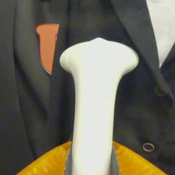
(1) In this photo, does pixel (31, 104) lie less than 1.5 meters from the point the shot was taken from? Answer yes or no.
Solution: yes
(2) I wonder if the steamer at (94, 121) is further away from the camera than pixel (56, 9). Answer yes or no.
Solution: no
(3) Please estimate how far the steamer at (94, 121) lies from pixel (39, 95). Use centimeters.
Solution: Around 78.9 centimeters.
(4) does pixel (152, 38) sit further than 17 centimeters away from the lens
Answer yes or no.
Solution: yes
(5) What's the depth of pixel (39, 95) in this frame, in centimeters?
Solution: Maybe 86.6 centimeters.
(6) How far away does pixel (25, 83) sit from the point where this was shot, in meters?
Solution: Around 0.890 meters.
